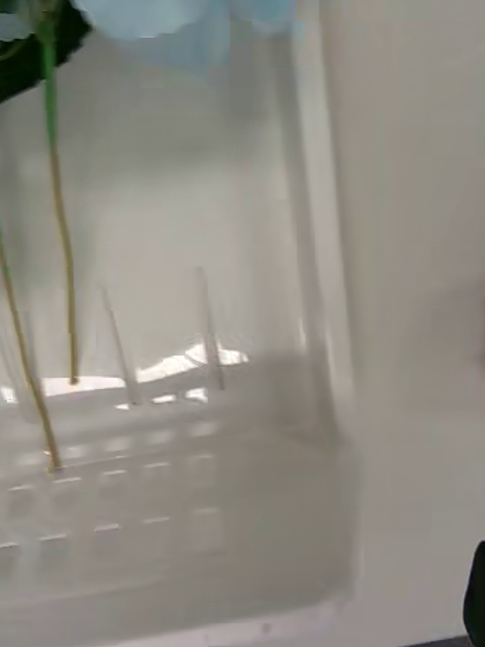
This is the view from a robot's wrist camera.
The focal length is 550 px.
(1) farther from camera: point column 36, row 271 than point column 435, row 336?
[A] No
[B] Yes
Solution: A
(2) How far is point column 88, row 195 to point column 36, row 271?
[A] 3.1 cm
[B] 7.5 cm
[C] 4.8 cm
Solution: C
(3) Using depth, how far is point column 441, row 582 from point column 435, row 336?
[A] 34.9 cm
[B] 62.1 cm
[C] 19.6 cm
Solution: C
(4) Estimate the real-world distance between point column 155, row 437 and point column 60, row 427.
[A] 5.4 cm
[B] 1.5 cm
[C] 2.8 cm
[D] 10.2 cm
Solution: A
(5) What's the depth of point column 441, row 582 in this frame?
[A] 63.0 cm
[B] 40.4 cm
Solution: B
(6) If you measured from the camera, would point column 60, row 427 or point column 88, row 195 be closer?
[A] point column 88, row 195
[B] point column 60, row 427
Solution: A
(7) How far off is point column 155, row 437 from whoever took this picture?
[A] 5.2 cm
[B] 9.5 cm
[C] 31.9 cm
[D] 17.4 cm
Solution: C
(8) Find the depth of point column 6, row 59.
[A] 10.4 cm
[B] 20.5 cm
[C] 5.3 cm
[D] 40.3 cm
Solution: B
